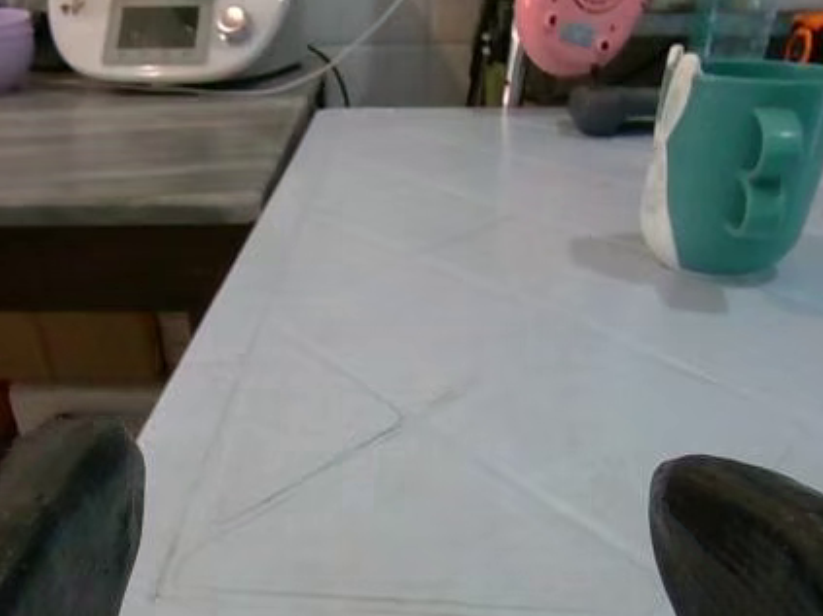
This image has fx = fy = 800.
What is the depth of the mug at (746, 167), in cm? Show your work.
True span ≈ 7.5 cm
Edge pixels: (654, 151), (820, 180)
Span in the image = √((820 - 654)² + (180 - 151)²) = 169 px
Distance = focal length × true span / span in the image = 800 × 7.5 / 169 = 35.5 cm
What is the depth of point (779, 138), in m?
0.332
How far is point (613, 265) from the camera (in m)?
0.423
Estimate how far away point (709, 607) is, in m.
0.088
